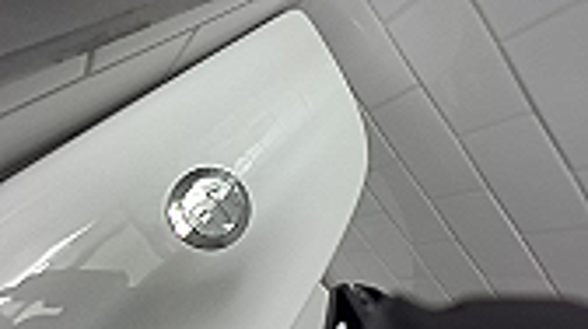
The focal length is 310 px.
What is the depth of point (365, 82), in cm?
38.1
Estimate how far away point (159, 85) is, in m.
0.241
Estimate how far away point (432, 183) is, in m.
0.412
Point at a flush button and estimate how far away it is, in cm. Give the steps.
Position in the image: (208, 208)
Opposite edges: (166, 208), (250, 208)
Size in pixels = 250 - 166 = 84 px
Actual size ≈ 5.9 cm
Depth = focal length × actual size / size in pixels = 310 × 5.9 / 84 = 21.8 cm
